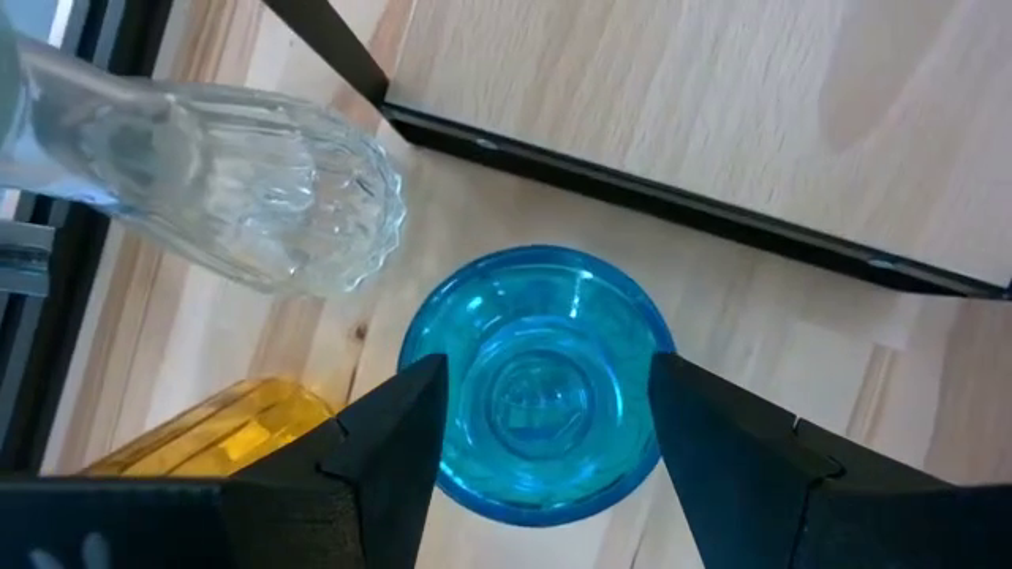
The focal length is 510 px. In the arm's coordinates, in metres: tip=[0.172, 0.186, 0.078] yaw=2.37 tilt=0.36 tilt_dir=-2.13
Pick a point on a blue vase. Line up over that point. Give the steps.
Blue vase: pixel (538, 380)
Going straight down, the gripper lands at: (556, 368)
Error right in the image: about -0.005 m
Error up in the image: about -0.003 m
Image right, in the arm's axes = (cos(yaw), sin(yaw)) = (cos(2.37), sin(2.37)) = (-0.717, 0.697)
Image up, in the arm's axes = (-sin(yaw), cos(yaw)) = (-0.697, -0.717)
Move = error right * image right + error up * image up = -0.005 * (-0.717, 0.697) + (-0.003) * (-0.697, -0.717) = (0.006, -0.001) m
New position = tip + move = (0.172, 0.186) + (0.006, -0.001) = (0.178, 0.185) m
Distance to move = sqrt(0.006^2 + (-0.001)^2) = 0.006 m
Already lined up (within 0.02 m)? 0.006 < 0.02, so yes
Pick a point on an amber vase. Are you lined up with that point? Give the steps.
Amber vase: pixel (215, 429)
Going straight down, the gripper lands at: (556, 368)
Error right in the image: about -0.103 m
Error up in the image: about -0.023 m
Image right, in the arm's axes = (cos(yaw), sin(yaw)) = (cos(2.37), sin(2.37)) = (-0.717, 0.697)
Image up, in the arm's axes = (-sin(yaw), cos(yaw)) = (-0.697, -0.717)
Move = error right * image right + error up * image up = -0.103 * (-0.717, 0.697) + (-0.023) * (-0.697, -0.717) = (0.090, -0.055) m
New position = tip + move = (0.172, 0.186) + (0.090, -0.055) = (0.262, 0.131) m
Distance to move = sqrt(0.090^2 + (-0.055)^2) = 0.105 m
Lined up (within 0.02 m)? 0.105 >= 0.02, so no
